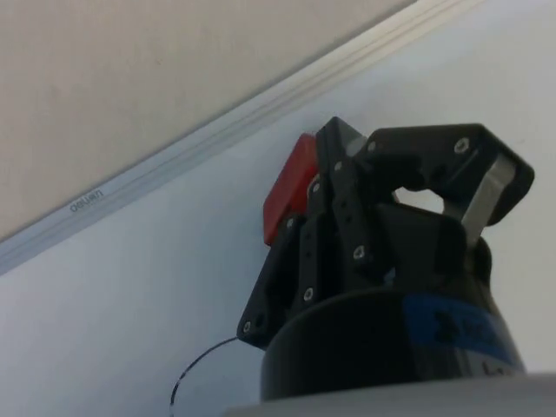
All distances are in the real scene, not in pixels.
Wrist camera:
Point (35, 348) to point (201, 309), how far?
Looks like 116 mm.
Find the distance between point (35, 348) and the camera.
Roughly 355 mm from the viewpoint.
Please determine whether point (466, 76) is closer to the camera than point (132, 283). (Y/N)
Y
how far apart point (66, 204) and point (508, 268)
My estimate is 272 mm.
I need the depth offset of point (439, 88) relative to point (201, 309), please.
Looks like -63 mm.
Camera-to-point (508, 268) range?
Somewhere near 336 mm.
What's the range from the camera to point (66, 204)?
308 mm.
